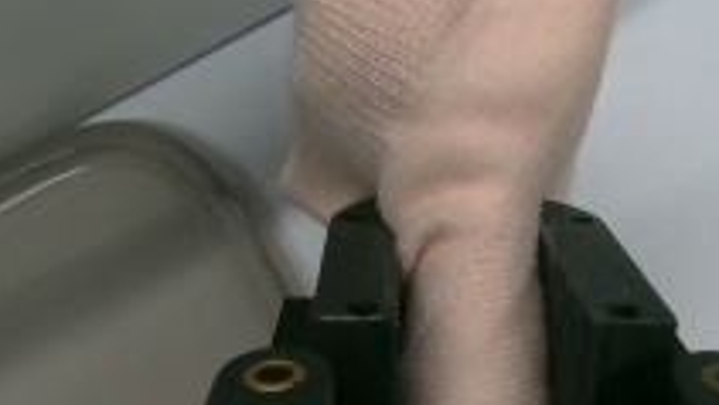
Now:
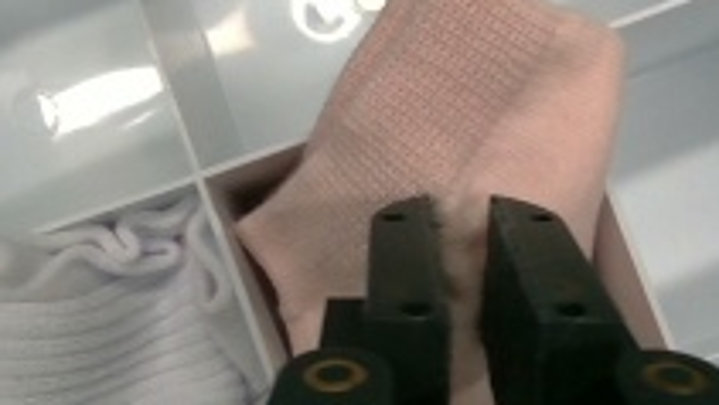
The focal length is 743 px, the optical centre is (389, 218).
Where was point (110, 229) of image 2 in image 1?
out of view
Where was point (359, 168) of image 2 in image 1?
moved
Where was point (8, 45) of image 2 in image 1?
out of view
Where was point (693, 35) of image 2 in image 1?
out of view
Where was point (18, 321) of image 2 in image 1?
out of view
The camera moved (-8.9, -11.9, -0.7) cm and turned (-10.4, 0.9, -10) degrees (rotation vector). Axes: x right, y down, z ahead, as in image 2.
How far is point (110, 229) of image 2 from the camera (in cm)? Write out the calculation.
Same point in image 1: out of view, so can't triangulate
Estimated depth ≈ 12.3 cm
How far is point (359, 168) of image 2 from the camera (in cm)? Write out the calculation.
Same point in image 1: it moved, so can't triangulate
Estimated depth ≈ 9.7 cm
